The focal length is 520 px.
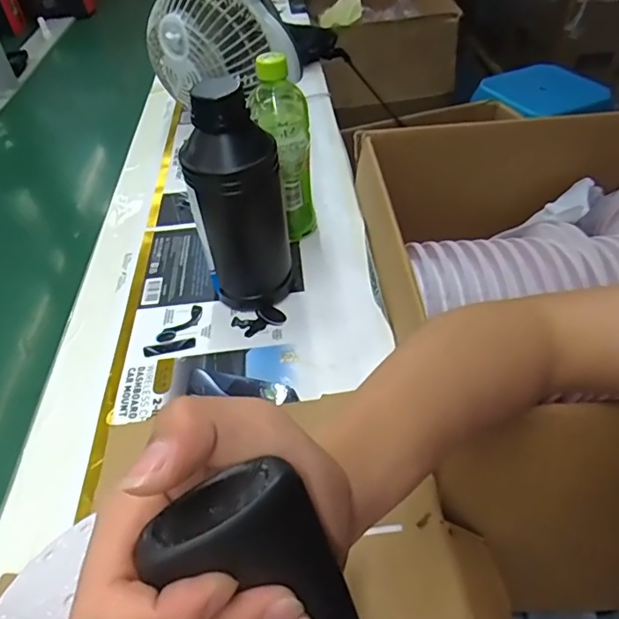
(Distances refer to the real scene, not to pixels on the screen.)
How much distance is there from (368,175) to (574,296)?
12.85 inches

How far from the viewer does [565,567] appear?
428mm

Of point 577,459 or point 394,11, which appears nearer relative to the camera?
point 577,459

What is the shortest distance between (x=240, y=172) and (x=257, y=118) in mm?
120

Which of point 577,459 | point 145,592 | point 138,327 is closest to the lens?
point 145,592

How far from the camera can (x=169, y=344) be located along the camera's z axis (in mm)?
519

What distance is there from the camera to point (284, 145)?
536 millimetres

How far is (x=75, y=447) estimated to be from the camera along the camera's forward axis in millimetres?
439

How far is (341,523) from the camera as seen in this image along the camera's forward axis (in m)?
0.196

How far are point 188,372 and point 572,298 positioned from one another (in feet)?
1.092

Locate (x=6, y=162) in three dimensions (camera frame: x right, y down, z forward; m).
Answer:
(-0.633, -0.307, 1.061)

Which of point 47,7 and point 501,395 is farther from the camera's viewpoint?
point 47,7

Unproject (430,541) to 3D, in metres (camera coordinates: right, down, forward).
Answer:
(0.085, 0.164, 0.369)

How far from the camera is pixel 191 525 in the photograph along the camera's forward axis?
0.157 m

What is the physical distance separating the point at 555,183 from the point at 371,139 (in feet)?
0.925

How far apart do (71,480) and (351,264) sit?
1.150 ft

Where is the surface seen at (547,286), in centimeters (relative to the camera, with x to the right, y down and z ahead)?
(25.8, -2.6, 56.3)

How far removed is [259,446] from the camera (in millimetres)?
175

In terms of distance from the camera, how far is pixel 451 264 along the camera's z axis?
0.590 metres

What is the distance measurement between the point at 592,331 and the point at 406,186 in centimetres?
45.1

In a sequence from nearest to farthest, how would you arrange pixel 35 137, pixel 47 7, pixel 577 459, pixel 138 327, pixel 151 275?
1. pixel 577 459
2. pixel 138 327
3. pixel 151 275
4. pixel 35 137
5. pixel 47 7

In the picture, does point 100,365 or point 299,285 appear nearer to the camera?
point 100,365

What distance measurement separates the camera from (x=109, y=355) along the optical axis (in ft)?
1.679
